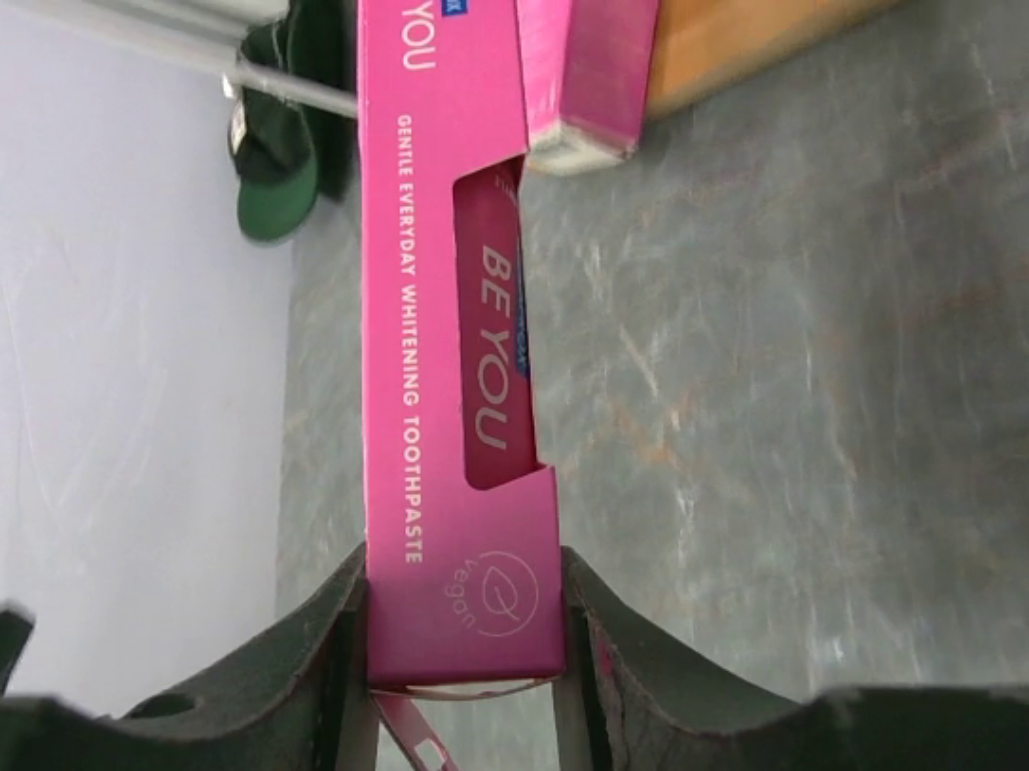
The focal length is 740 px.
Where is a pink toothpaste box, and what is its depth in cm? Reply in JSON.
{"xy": [459, 493], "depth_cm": 12.1}
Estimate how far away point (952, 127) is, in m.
0.167
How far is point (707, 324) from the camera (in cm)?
22.9
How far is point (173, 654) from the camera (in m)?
0.687
